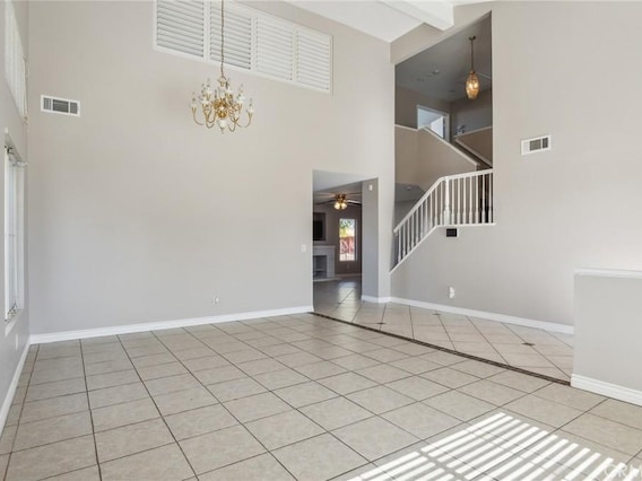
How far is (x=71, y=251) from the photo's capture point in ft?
15.0

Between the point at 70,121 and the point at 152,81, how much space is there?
114cm

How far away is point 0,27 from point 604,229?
20.0ft

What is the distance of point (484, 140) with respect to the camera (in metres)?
8.46

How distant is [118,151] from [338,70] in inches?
154

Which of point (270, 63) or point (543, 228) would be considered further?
point (270, 63)

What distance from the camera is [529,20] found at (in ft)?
17.0

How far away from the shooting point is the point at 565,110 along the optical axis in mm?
4793

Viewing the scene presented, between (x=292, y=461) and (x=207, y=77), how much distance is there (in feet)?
16.9

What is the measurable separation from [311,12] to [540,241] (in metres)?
5.18

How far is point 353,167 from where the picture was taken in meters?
6.85

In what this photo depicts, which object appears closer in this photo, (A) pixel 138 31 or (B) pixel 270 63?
(A) pixel 138 31

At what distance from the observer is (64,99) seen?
4.55m

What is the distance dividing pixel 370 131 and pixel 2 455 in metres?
6.52

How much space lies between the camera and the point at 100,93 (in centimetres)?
473

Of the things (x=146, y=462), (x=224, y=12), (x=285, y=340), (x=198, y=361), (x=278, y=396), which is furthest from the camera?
(x=224, y=12)

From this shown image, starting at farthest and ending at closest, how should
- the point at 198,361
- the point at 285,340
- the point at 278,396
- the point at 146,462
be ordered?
the point at 285,340, the point at 198,361, the point at 278,396, the point at 146,462

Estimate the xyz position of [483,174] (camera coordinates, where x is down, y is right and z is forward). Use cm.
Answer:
(-108, 264, 598)

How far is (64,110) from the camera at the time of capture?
454 cm

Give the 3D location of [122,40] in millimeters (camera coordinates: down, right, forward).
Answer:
(-2592, -2558, 4855)

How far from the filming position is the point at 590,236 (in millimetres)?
4544

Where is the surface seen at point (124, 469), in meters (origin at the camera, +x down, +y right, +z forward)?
(1.21, -1.03, 1.99)

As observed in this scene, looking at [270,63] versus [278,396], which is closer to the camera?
[278,396]
